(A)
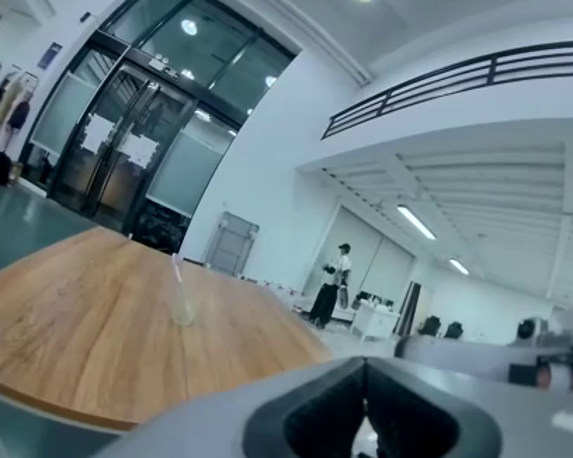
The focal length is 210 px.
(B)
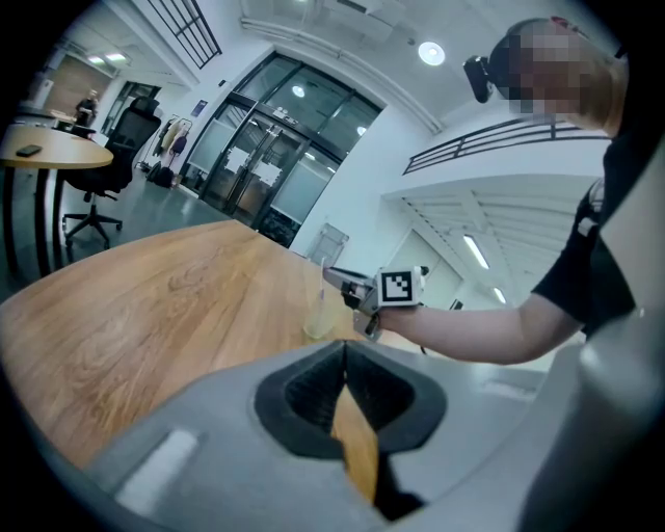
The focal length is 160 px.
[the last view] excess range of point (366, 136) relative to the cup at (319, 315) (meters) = 2.54
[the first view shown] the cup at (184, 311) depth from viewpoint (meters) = 0.55
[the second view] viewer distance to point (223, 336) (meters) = 0.22
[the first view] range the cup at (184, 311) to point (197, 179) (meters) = 3.41
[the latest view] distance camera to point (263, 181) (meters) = 3.01
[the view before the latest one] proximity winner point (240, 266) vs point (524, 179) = point (524, 179)
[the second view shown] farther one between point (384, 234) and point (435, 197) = point (384, 234)
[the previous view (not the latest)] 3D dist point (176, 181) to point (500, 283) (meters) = 7.36
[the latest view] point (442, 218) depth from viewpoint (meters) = 2.96
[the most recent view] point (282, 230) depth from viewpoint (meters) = 2.97
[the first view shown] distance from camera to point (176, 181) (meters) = 3.47
